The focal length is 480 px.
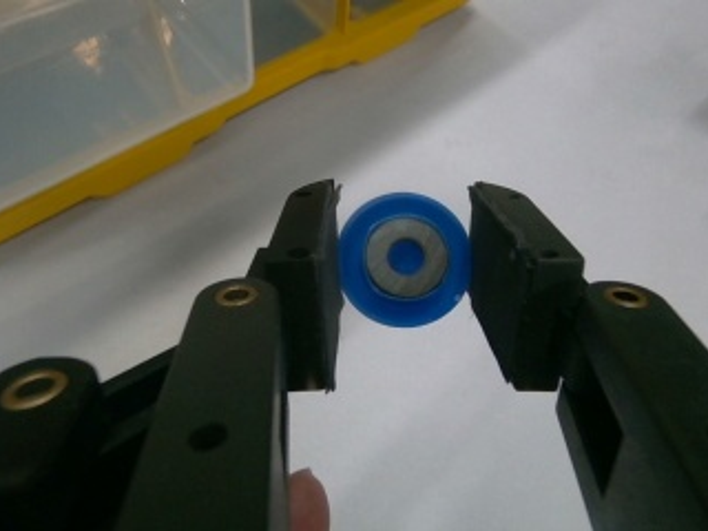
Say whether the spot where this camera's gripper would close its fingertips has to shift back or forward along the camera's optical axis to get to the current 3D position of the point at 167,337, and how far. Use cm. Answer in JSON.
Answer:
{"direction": "forward", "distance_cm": 13.4}

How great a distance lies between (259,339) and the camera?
0.228 ft

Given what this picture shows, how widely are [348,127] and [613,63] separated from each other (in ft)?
0.759

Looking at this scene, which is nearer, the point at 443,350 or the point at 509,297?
the point at 509,297

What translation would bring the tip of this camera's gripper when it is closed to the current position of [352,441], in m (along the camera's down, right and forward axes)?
(0.087, -0.010, 0.118)

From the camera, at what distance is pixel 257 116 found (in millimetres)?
313

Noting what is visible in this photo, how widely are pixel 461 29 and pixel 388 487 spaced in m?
0.333

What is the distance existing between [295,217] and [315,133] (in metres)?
0.224

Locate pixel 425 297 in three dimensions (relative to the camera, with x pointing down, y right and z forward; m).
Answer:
(0.007, 0.015, 0.099)

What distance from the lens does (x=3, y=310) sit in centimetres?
24.1

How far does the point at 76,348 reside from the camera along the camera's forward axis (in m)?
0.235

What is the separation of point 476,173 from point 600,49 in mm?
183

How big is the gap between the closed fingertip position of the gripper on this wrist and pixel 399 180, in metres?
0.198

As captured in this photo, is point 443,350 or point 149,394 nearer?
point 149,394

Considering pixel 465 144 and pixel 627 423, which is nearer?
pixel 627 423

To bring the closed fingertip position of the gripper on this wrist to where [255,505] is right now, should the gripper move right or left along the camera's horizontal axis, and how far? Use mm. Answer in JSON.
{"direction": "left", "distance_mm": 19}

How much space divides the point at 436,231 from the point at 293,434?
6.27 inches

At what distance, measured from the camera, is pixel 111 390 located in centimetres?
7.3

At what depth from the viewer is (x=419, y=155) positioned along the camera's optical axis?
0.310 m

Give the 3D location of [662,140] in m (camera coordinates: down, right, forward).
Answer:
(-0.092, 0.226, 0.339)

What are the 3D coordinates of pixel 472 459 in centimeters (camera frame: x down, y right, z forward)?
(9.2, 5.7, 22.6)

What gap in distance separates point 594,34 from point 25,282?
1.442 ft

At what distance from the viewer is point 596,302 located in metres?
0.075

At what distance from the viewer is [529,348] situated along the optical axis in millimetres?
86

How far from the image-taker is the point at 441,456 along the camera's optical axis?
0.226 meters

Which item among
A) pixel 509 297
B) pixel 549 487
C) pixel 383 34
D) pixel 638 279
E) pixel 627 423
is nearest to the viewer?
pixel 627 423

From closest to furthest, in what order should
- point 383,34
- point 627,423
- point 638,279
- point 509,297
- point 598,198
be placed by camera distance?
point 627,423, point 509,297, point 638,279, point 598,198, point 383,34
